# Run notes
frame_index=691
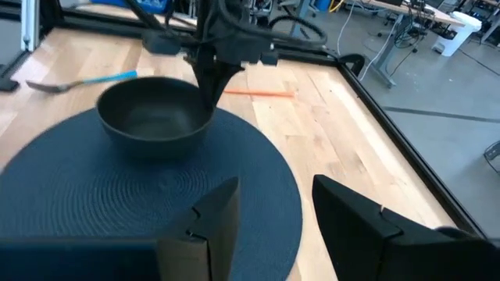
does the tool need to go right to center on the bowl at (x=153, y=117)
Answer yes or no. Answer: No.
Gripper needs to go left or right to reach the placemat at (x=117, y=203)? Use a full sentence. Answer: Horizontally, the placemat at (x=117, y=203) is offset from the gripper to the left.
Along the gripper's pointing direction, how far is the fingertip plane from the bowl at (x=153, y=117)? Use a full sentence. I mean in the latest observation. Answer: The fingertips would come level with the bowl at (x=153, y=117) after a forward move of 0.286 meters.
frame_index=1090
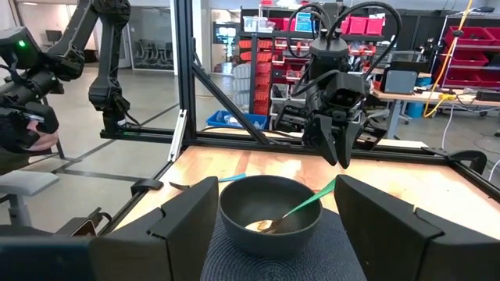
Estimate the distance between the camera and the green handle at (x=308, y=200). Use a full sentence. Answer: The camera is separated from the green handle at (x=308, y=200) by 0.380 meters.
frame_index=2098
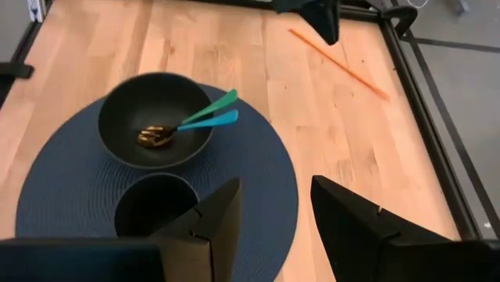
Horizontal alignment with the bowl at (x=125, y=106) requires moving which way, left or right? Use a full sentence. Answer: In the photo, the bowl at (x=125, y=106) is found to the left of the gripper.
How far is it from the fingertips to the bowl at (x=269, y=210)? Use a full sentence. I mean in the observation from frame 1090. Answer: The bowl at (x=269, y=210) lies roughly 0.334 meters from the fingertips.
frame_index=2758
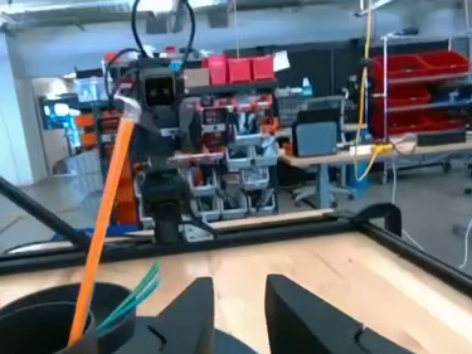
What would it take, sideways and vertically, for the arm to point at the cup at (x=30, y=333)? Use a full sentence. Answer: For a straight-on approach to the cup at (x=30, y=333), shift the end effector 0.129 meters left and 0.120 meters down.
